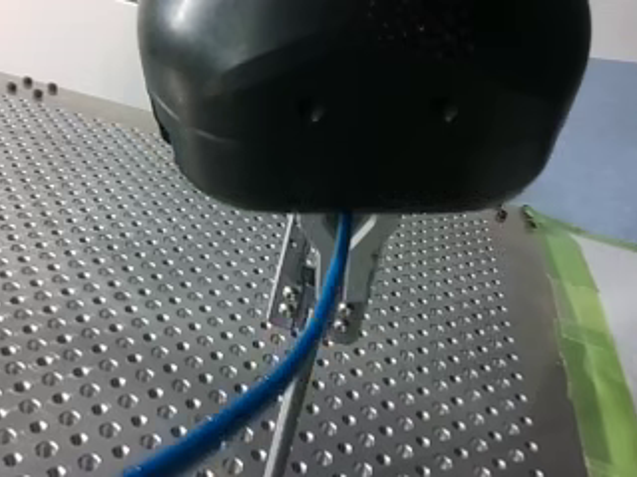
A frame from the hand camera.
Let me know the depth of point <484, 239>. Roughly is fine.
22 in
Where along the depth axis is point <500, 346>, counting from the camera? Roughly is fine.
16 in
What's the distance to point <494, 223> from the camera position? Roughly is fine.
24 in
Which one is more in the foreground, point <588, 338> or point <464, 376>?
point <464, 376>
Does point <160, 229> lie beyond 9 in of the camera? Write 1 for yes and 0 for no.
1
